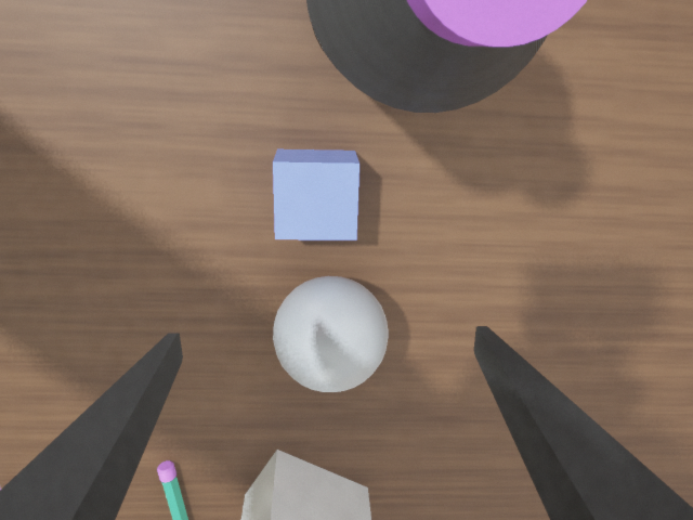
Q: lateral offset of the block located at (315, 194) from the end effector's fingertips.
Left by 5 mm
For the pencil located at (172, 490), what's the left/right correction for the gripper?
Left by 97 mm
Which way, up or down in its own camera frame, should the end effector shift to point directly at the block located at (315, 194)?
Up
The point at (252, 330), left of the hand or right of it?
Left
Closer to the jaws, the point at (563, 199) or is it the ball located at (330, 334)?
The ball located at (330, 334)
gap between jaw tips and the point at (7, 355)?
About 233 mm
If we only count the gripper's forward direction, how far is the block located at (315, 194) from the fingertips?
About 100 mm
